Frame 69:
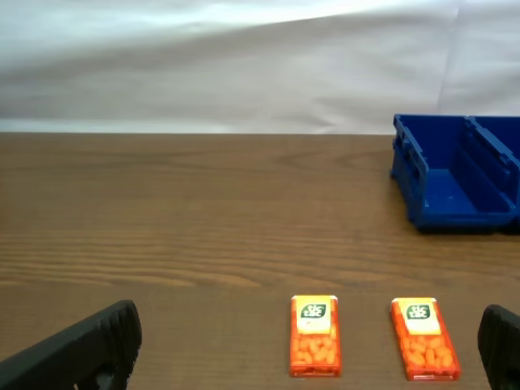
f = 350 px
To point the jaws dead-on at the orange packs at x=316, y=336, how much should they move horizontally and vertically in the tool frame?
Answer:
Right: 0.2 centimeters, down: 14.1 centimeters
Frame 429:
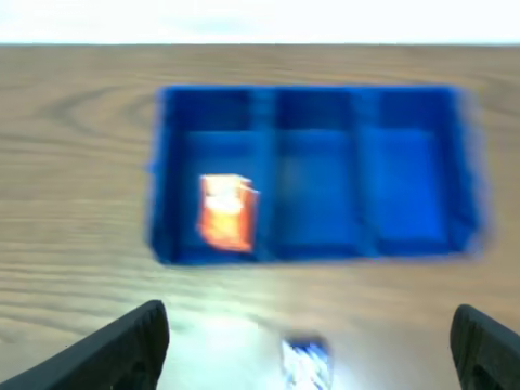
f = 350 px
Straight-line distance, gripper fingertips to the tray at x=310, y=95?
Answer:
Approx. 30.0 centimeters
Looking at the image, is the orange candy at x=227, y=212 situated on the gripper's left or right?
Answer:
Left
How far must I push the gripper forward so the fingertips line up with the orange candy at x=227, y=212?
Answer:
Approx. 22.2 centimeters
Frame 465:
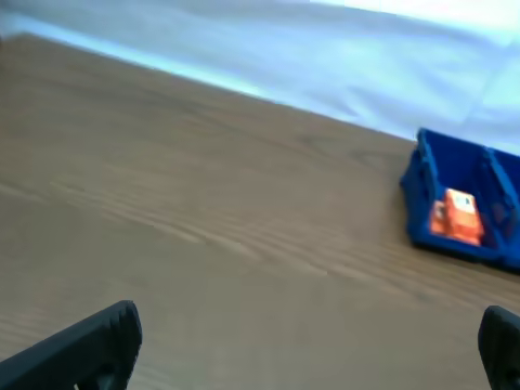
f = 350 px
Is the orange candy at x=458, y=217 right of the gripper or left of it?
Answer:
Right
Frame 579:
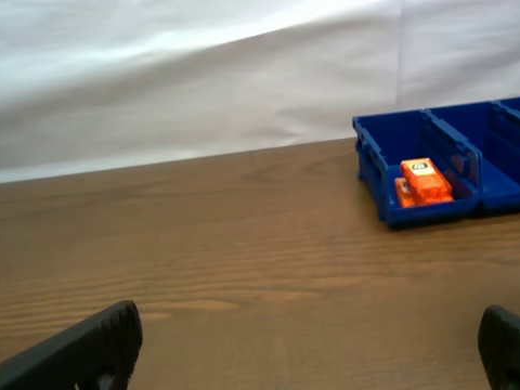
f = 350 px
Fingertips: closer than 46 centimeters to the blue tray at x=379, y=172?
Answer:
Yep
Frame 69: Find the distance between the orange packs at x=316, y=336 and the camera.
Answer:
Approx. 26.8 centimeters
